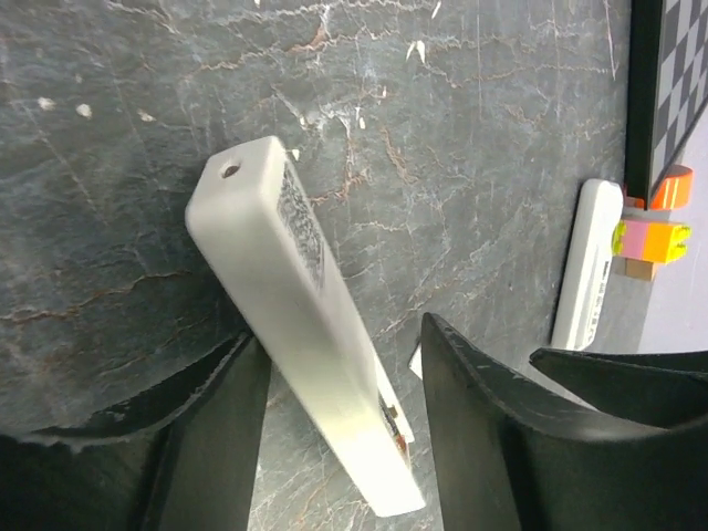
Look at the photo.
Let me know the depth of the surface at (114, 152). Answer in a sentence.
The surface at (114, 152) sits 4.3 inches from the camera.
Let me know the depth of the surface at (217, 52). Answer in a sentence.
The surface at (217, 52) sits 4.8 inches from the camera.
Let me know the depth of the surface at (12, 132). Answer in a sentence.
The surface at (12, 132) sits 3.7 inches from the camera.
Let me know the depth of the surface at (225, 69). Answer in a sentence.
The surface at (225, 69) sits 4.9 inches from the camera.
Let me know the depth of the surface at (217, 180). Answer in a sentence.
The surface at (217, 180) sits 4.2 inches from the camera.
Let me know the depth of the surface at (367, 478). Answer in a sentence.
The surface at (367, 478) sits 6.5 inches from the camera.
